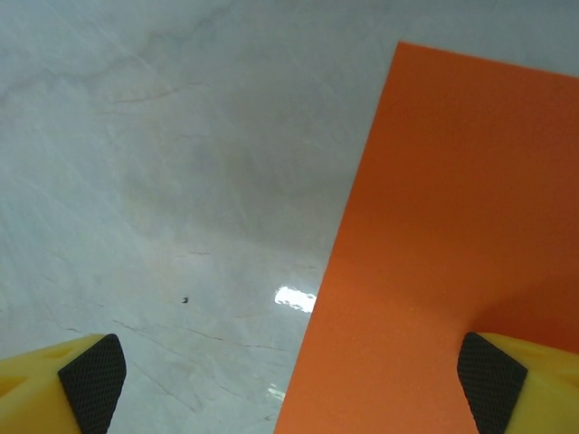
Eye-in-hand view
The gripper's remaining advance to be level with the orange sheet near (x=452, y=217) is 1.2 centimeters.
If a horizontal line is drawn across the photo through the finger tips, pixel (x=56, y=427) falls below it.
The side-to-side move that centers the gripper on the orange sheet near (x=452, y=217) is 4.0 centimeters to the right.
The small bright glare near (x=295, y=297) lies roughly 2.5 centimeters from the fingertips.
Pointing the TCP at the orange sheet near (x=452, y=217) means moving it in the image up.
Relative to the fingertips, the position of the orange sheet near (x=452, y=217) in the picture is higher.
